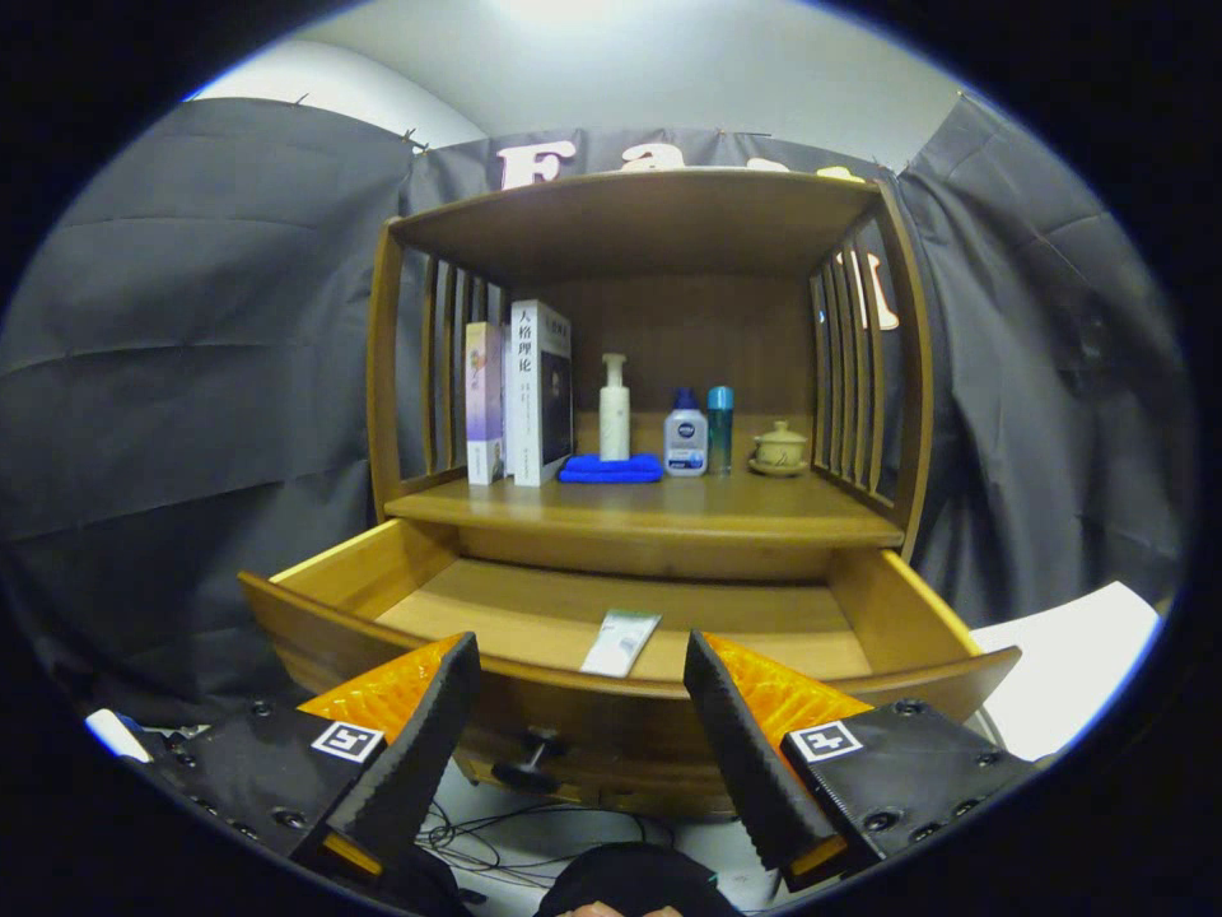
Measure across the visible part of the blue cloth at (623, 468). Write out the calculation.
True size ≈ 12.6 cm
Endpoints: (561, 468), (661, 468)
Apparent size = 661 − 561 = 100 px
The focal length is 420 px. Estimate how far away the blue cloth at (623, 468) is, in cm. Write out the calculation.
Distance from the camera = focal length × true size / apparent size = 420 × 12.6 / 100 = 52.9 cm
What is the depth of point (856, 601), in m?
0.332
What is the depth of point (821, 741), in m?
0.063
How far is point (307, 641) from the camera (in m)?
0.203
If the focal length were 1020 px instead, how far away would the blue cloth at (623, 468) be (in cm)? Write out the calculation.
Distance from the camera = focal length × true size / apparent size = 1020 × 12.6 / 100 = 128.5 cm
